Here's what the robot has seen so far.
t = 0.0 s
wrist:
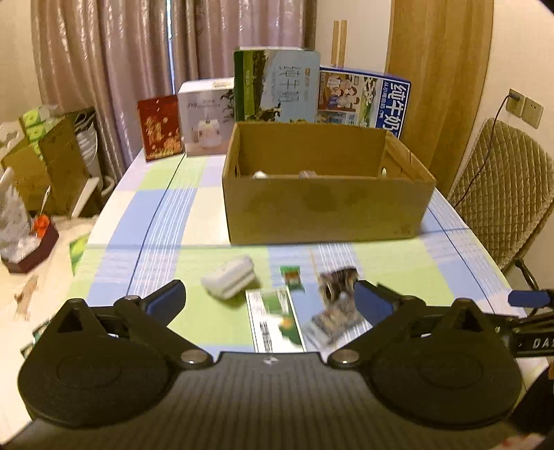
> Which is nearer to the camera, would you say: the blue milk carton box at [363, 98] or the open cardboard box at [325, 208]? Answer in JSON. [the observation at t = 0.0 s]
{"value": "open cardboard box"}
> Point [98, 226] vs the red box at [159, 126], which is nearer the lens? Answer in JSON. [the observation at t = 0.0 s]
{"value": "point [98, 226]"}
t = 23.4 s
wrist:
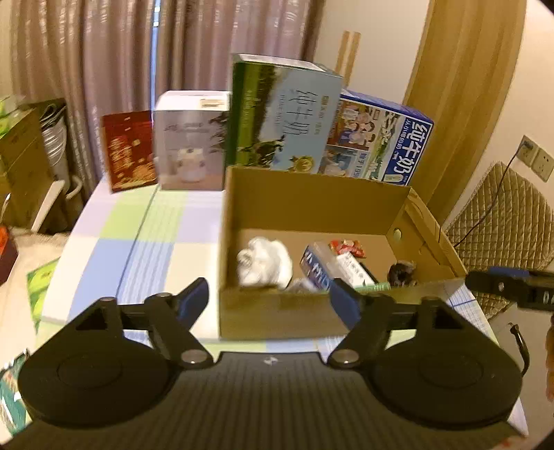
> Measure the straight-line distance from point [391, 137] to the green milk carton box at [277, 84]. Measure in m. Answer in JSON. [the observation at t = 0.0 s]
{"value_m": 0.289}
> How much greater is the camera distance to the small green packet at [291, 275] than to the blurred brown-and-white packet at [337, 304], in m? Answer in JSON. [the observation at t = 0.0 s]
{"value_m": 0.051}
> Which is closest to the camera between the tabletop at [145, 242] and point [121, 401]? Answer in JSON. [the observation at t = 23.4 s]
{"value": "point [121, 401]"}
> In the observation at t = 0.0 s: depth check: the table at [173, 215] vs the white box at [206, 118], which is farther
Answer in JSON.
{"value": "white box"}
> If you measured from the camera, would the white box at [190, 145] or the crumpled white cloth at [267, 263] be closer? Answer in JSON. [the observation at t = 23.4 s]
{"value": "crumpled white cloth"}
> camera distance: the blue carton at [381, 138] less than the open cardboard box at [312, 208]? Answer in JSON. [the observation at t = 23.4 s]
{"value": false}
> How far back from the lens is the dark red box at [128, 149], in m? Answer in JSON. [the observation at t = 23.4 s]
{"value_m": 0.441}
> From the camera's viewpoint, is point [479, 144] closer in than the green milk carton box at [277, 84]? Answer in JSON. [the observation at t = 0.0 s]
{"value": false}
